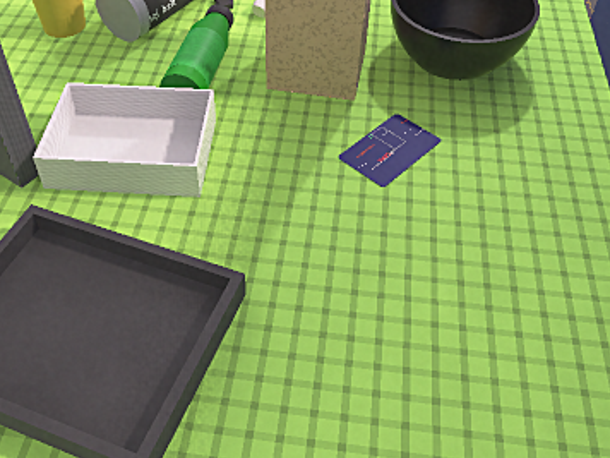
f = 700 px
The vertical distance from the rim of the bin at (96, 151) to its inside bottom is 1.4 inches.
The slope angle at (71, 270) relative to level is 0 degrees.
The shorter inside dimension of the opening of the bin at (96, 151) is 3.7 inches.
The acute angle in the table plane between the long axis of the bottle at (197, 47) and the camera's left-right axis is 78 degrees.
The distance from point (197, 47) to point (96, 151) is 5.5 inches.
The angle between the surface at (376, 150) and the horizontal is 0 degrees.
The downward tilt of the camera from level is 50 degrees.
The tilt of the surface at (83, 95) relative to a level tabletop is 89 degrees.
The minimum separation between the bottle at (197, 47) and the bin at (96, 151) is 0.4 inches.
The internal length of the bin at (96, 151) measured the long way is 5.2 inches.
